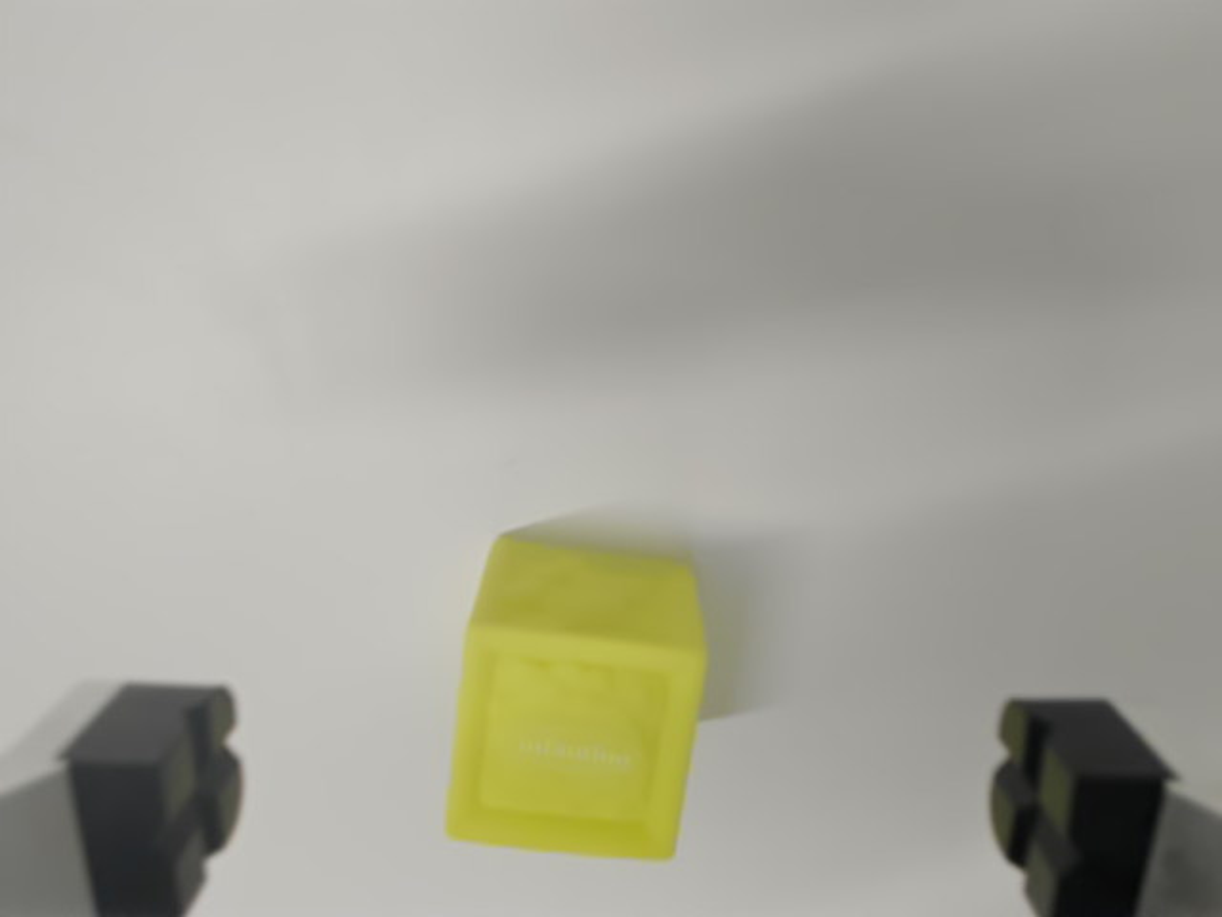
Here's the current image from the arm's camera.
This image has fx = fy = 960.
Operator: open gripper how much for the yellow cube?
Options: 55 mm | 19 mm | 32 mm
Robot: 55 mm
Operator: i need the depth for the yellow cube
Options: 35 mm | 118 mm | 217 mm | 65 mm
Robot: 217 mm
